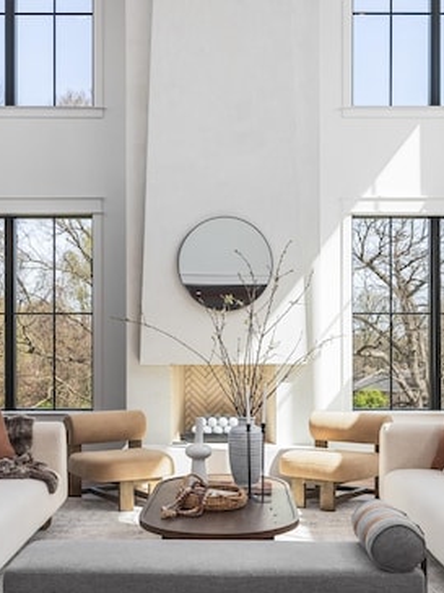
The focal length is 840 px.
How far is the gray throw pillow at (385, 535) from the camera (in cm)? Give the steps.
Endpoints: (355, 535), (424, 535)
Physical size ≈ 25.2 cm
Apparent size = 424 − 355 = 69 px
Distance from the camera = focal length × physical size ÷ apparent size = 840 × 25.2 ÷ 69 = 306.8 cm
